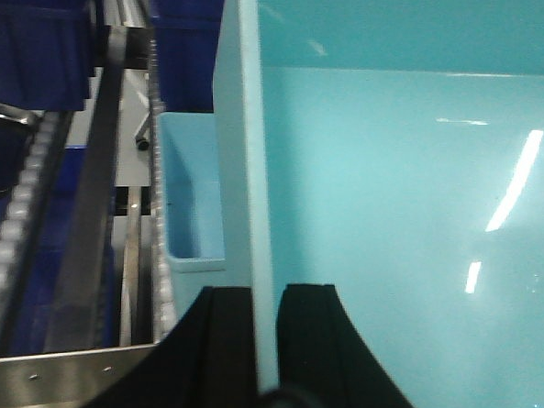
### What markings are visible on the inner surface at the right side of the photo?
Bright white streaks, which look like reflections of light, are visible on the smooth surface.

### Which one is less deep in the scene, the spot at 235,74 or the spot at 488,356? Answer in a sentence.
Comparing how far the spot at 235,74 and the spot at 488,356 are from the camera, the nearer is the spot at 235,74.

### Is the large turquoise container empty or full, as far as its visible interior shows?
It appears empty.

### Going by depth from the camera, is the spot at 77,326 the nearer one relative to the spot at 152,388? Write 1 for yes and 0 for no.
0

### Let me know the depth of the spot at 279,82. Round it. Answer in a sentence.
As far as I can tell, the spot at 279,82 is 23 centimeters from the camera.

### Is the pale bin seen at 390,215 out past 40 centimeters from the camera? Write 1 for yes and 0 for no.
0

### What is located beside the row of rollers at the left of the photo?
A long metal rail runs next to the row of rollers.

